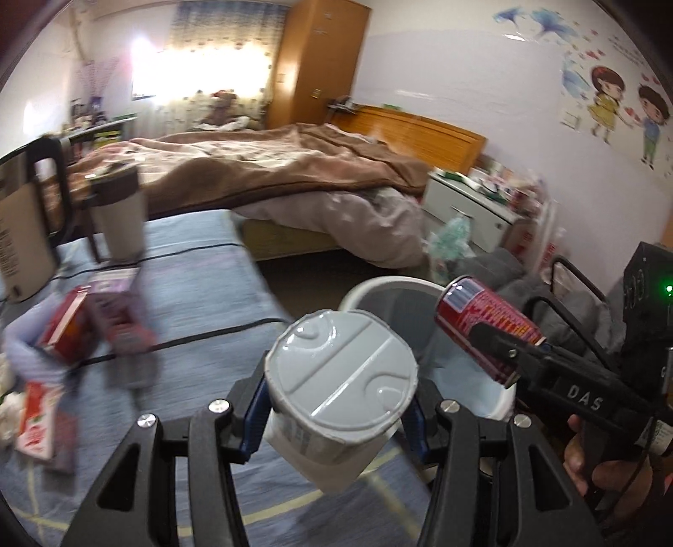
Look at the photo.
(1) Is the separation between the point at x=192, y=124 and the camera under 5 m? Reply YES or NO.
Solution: YES
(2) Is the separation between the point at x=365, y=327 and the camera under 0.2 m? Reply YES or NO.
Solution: YES
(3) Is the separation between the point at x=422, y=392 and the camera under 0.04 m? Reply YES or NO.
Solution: NO
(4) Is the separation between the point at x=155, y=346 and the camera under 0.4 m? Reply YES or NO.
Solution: YES
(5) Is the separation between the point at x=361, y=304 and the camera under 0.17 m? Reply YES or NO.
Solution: NO
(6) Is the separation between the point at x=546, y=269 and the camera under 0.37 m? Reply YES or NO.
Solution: NO
